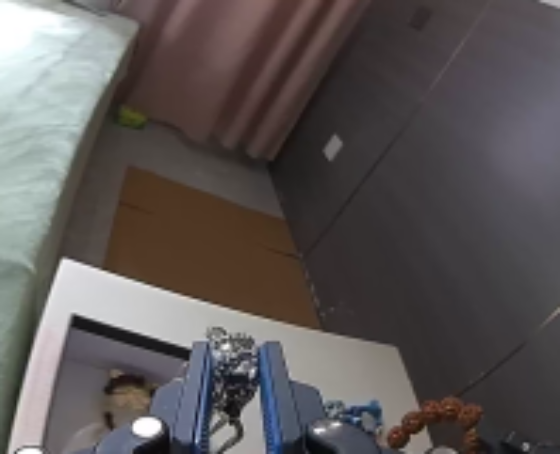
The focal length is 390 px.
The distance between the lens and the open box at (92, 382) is 0.246 metres.
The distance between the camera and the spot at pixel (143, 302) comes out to 0.336 metres.
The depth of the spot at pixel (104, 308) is 0.305 metres.
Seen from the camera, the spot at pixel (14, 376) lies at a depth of 0.224 metres.
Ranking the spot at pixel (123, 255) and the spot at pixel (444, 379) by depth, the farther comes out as the spot at pixel (123, 255).
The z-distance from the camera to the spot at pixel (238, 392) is 0.106 metres.
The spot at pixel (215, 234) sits 1.242 metres from the camera.
